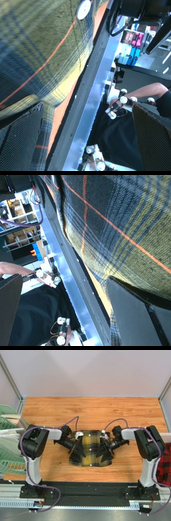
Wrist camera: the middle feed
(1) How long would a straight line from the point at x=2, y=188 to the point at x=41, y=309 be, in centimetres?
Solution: I'd say 76 cm.
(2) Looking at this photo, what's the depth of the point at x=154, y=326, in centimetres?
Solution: Roughly 8 cm from the viewpoint.
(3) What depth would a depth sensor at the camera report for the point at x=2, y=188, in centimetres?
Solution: About 38 cm from the camera.
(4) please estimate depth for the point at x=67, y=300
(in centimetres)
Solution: That's 102 cm.
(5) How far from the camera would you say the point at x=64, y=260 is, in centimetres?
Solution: Estimated at 48 cm.
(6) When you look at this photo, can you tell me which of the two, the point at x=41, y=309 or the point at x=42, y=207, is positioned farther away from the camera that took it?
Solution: It's the point at x=41, y=309.
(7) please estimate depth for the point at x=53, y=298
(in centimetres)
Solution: I'd say 99 cm.
